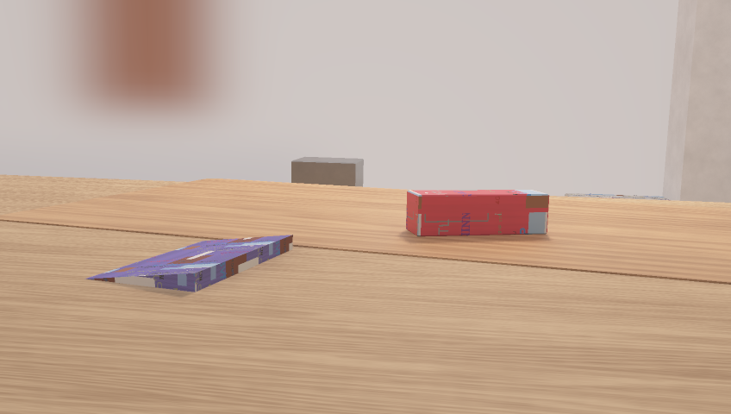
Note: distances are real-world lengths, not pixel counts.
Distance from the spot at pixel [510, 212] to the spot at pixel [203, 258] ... 195 mm
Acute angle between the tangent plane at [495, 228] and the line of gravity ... 0 deg
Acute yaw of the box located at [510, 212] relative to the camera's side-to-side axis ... 13 deg
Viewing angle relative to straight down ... 82 deg
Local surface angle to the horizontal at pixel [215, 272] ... 90 deg
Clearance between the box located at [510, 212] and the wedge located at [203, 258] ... 81 mm
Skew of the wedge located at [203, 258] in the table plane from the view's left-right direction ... 71 deg
